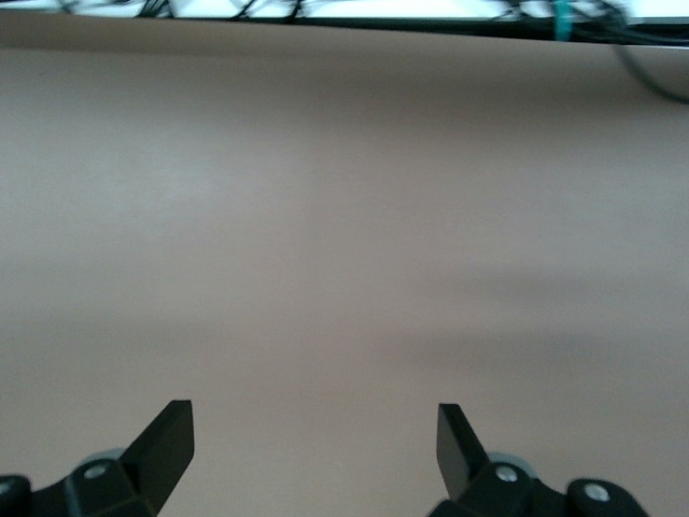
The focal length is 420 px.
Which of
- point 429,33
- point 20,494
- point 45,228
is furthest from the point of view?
point 45,228

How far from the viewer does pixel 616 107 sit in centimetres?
48.0

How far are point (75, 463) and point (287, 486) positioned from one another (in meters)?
0.278

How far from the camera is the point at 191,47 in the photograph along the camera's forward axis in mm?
486

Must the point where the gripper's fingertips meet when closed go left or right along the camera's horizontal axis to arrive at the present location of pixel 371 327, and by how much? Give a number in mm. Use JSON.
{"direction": "right", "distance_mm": 41}

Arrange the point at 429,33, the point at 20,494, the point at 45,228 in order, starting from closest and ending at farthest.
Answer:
the point at 20,494 < the point at 429,33 < the point at 45,228

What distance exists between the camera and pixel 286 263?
50.8 centimetres

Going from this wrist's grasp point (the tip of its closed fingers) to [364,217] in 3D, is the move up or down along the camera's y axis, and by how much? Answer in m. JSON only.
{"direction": "up", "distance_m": 0.111}

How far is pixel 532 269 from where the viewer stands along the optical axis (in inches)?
19.70

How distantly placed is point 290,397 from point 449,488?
41.7 centimetres

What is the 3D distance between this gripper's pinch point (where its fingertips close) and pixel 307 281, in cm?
34.9

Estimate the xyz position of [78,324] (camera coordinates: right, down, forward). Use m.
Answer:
(-0.340, 0.081, 0.521)

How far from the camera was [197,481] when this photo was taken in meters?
0.535

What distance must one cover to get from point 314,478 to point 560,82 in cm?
56.8

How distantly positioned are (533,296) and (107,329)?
1.738 ft

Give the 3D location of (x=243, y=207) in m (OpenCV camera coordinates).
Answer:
(-0.125, -0.064, 0.503)

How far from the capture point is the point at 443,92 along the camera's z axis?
48.5cm

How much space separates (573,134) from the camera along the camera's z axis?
1.591 feet

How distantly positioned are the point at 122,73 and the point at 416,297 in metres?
0.442

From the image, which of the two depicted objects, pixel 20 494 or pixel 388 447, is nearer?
pixel 20 494

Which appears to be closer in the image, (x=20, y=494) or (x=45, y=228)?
(x=20, y=494)

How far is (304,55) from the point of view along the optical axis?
0.484m

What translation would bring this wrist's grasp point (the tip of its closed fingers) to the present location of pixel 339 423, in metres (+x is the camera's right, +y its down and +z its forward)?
(0.001, 0.146, 0.359)

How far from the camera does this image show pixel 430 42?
0.479 m

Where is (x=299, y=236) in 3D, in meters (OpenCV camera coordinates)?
(-0.057, -0.029, 0.505)

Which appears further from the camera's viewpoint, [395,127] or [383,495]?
[383,495]

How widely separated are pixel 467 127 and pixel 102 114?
43.5 cm
